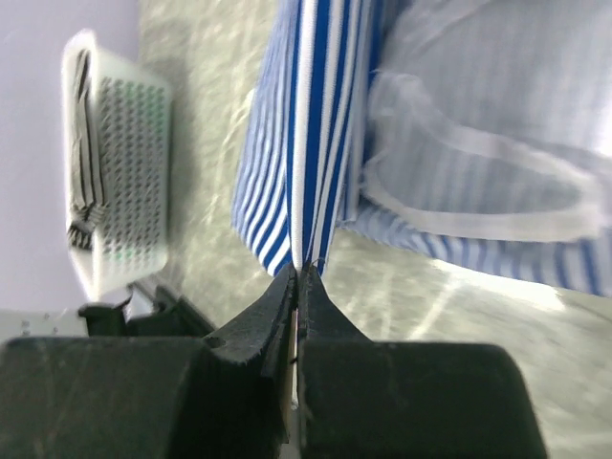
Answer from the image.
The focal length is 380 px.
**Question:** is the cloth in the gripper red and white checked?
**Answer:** No, the cloth in the gripper is blue and white striped.

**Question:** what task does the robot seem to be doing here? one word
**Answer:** folding

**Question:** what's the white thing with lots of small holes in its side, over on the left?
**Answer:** a plastic basket

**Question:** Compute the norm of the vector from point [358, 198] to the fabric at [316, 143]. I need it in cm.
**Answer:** 11.5 cm.

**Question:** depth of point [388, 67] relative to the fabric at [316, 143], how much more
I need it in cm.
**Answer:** 9.6 cm.

